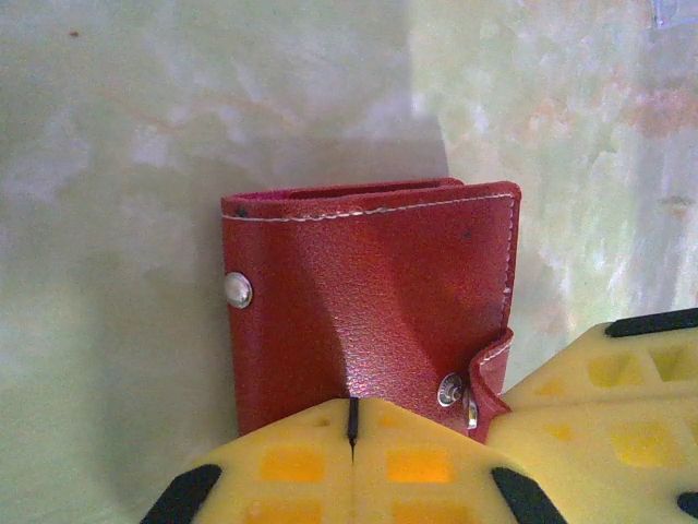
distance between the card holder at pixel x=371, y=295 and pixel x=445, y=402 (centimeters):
4.2
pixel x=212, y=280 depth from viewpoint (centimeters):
8.3
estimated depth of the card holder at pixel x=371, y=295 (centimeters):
8.9
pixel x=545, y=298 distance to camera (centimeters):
18.0
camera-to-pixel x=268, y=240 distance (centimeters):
7.5
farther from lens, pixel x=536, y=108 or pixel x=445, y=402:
pixel x=536, y=108
